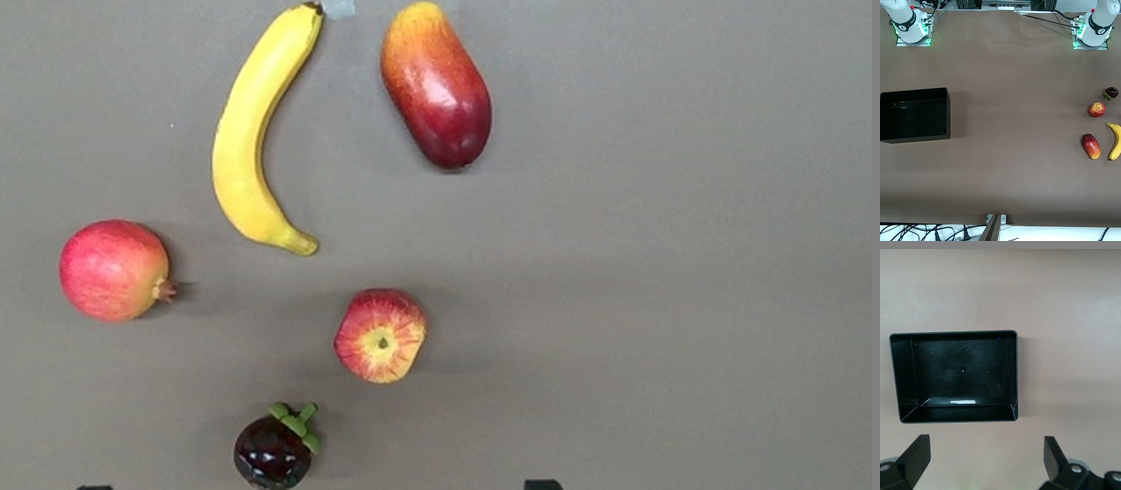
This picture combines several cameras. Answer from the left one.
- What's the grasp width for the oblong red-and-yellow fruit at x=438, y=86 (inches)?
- Approximately 2.5 in.
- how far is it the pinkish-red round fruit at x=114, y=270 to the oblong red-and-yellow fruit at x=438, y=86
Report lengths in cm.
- Approximately 26.4 cm.
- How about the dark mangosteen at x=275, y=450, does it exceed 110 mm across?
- No.
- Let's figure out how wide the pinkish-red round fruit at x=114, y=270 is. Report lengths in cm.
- 7.9 cm
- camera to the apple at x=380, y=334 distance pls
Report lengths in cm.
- Depth: 50.4 cm.
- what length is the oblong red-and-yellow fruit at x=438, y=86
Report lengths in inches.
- About 4.5 in.
